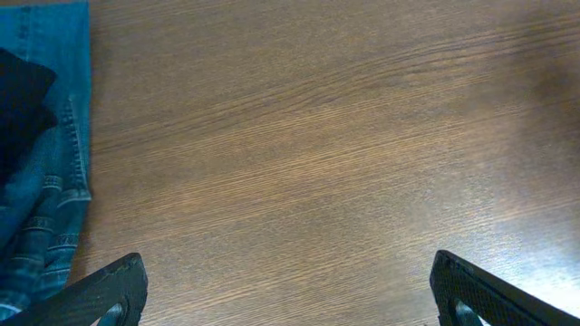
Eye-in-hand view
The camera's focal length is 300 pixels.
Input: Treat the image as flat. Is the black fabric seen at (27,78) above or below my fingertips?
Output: above
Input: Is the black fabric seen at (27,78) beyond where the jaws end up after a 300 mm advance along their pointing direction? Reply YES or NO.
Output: NO
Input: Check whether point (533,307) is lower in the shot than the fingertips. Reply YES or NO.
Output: YES
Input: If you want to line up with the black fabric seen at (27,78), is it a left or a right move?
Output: left
